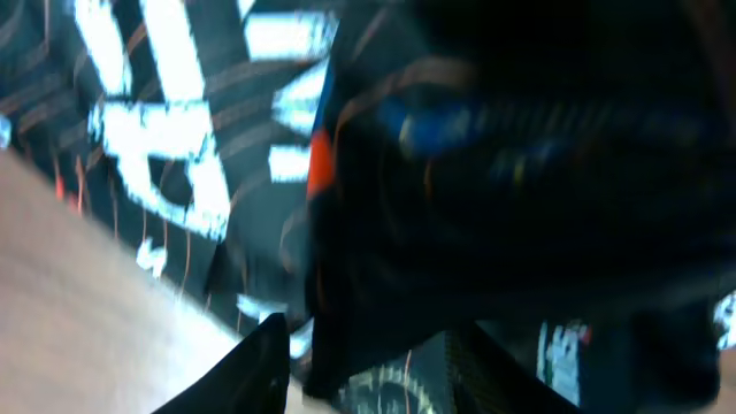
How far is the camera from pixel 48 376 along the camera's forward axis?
159 mm

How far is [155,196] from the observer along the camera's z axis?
0.417 ft

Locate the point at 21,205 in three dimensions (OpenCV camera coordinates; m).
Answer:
(-0.123, 0.000, 0.133)

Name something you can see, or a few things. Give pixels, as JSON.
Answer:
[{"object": "jersey", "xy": [380, 230]}]

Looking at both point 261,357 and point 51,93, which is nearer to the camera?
point 261,357

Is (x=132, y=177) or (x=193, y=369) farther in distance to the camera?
(x=193, y=369)

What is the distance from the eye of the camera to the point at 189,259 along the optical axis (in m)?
0.136

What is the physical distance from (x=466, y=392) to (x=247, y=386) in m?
0.045

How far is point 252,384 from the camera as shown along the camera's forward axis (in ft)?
0.217

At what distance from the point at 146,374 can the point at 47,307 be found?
47mm

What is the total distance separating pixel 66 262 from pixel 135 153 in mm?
58

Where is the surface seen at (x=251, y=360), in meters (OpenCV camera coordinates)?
(-0.021, 0.028, 0.068)

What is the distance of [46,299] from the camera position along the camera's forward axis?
147 millimetres

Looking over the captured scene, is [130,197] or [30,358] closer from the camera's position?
[130,197]

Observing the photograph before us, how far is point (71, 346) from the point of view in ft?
0.504

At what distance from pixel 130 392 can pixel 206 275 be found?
7.4cm

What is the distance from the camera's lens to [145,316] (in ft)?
0.483

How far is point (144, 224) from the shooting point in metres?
0.132
